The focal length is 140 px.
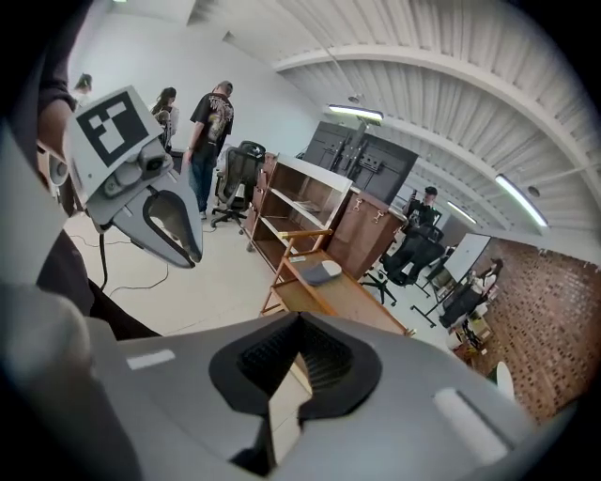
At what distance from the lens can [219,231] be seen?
1.628 meters

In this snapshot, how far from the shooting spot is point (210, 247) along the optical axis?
137.1 centimetres

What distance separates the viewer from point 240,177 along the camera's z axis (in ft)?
4.941

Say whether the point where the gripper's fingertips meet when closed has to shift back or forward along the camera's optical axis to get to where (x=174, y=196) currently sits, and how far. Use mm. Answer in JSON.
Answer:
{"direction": "forward", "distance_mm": 22}

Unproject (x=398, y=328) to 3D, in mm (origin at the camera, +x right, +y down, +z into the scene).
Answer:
(452, 403, 519)

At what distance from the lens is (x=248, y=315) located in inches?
38.26

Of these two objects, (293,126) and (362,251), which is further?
(293,126)

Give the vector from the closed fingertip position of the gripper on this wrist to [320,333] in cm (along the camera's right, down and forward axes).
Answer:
(2.0, 0.5, -2.6)

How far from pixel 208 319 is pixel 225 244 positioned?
2.845 feet

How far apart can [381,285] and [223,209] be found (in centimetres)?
251.7

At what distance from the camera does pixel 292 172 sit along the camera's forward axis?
50.51 inches

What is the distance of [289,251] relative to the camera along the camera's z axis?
657 millimetres

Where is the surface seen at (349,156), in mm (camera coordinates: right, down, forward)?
(476, -818, 1218)

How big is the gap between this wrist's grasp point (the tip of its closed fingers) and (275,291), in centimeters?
66.3

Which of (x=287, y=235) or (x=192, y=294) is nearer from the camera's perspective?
(x=287, y=235)

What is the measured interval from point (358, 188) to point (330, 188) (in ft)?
1.996

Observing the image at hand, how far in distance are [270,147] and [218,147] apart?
180.3cm

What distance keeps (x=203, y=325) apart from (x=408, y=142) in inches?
177.77

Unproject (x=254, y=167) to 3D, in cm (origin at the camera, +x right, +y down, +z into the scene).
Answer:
(-53.0, -85.3, 150.7)

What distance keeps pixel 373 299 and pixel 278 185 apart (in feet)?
3.863

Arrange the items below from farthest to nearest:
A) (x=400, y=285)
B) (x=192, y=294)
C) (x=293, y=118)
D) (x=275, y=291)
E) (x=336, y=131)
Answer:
1. (x=293, y=118)
2. (x=400, y=285)
3. (x=336, y=131)
4. (x=192, y=294)
5. (x=275, y=291)

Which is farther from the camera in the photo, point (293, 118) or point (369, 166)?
point (293, 118)

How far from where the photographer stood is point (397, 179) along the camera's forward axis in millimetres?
1082

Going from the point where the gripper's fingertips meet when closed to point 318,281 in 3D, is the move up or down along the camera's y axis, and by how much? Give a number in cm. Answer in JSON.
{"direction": "down", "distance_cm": 11.2}

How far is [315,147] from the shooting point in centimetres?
150.6

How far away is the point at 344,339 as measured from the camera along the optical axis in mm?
65

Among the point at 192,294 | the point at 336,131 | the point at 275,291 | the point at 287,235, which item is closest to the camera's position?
the point at 287,235
